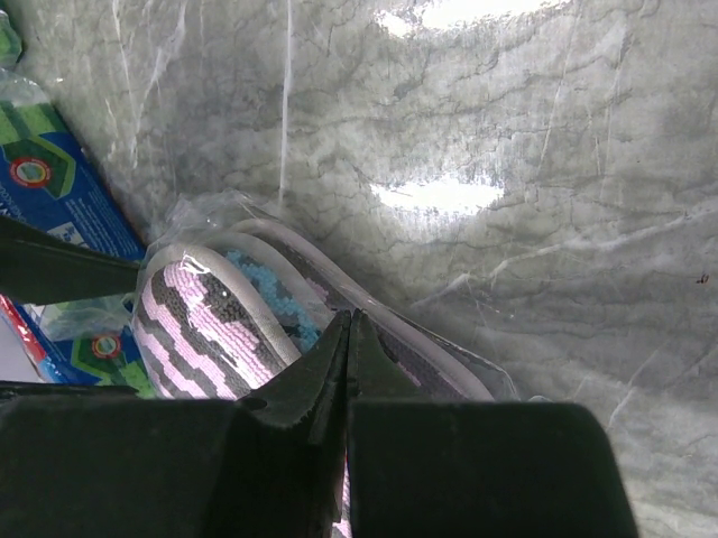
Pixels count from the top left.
1. Determine whether pixel x=263, y=136 is positioned farther from the camera than pixel x=357, y=330. Write 1 for yes and 0 for no.
1
2. How far into the scene is pixel x=664, y=428, counting from the camera? No need to be exact.
about 5 inches
3. Could you estimate how far pixel x=684, y=374 is from the camera? No need to be exact.
about 5 inches
4. What depth would a depth sensor at the camera report for pixel x=266, y=158? No need to be exact.
about 7 inches
5. Range to pixel x=212, y=92? No need to be exact.
about 7 inches
